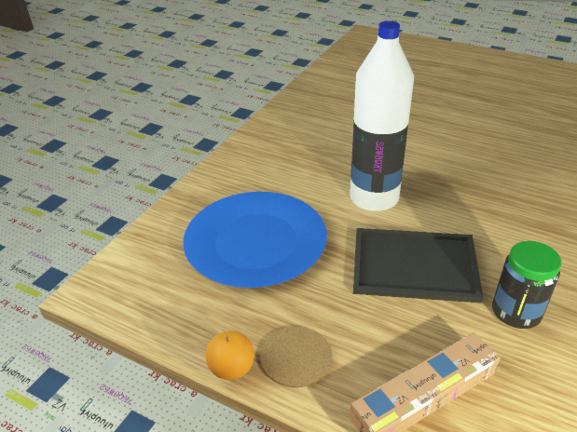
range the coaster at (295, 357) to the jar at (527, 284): 31 cm
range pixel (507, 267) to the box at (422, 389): 20 cm
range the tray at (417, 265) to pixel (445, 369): 22 cm
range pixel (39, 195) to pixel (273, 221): 162 cm
